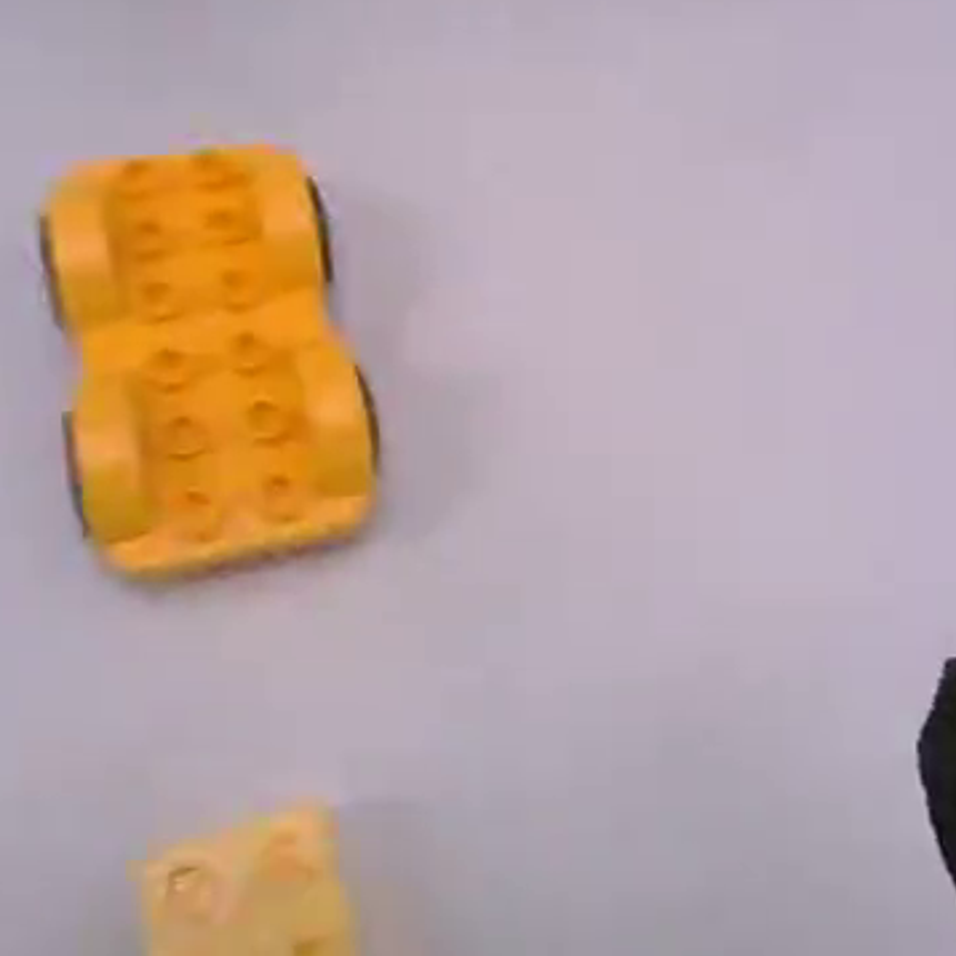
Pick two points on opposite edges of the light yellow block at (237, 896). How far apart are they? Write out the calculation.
True span: about 3.2 cm
Opposite edges: (139, 909), (340, 884)
Apparent span = sqrt((340 - 139)^2 + (909 - 884)^2) = 203 px
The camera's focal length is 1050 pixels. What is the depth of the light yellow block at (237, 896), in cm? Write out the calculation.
Depth = focal length * true span / apparent span = 1050 * 3.2 / 203 = 16.6 cm
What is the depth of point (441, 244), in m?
0.262
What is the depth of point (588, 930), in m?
0.193
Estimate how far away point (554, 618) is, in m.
0.221
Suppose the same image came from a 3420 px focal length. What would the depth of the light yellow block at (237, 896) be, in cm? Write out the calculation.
Depth = focal length * true span / apparent span = 3420 * 3.2 / 203 = 53.9 cm
